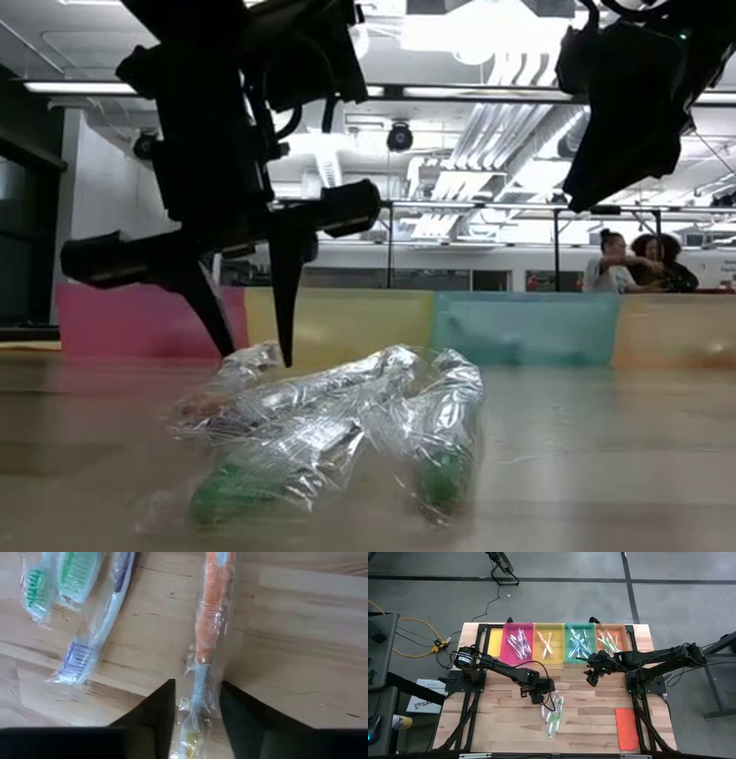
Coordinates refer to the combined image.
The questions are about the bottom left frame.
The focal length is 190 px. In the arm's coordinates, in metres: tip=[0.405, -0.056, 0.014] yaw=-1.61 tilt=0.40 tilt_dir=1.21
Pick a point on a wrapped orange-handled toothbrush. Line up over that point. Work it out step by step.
Wrapped orange-handled toothbrush: at (212, 616)
Going straight down, the gripper lands at: (202, 689)
Error right in the image ≈ 0.007 m
Error up in the image ≈ 0.042 m
Image right, in the arm's axes = (cos(yaw), sin(yaw)) = (cos(-1.61), sin(-1.61)) = (-0.039, -0.999)
Image up, in the arm's axes = (-sin(yaw), cos(yaw)) = (0.999, -0.039)
Move = error right × image right + error up × image up = 0.007 × (-0.039, -0.999) + 0.042 × (0.999, -0.039) = (0.042, -0.009) m
Target = tip + move = (0.405, -0.056) + (0.042, -0.009) = (0.447, -0.065) m
Distance to move = √(0.042² + (-0.009)²) = 0.043 m
Lined up before the move (within 0.02 m)? 0.043 ≥ 0.02, so no
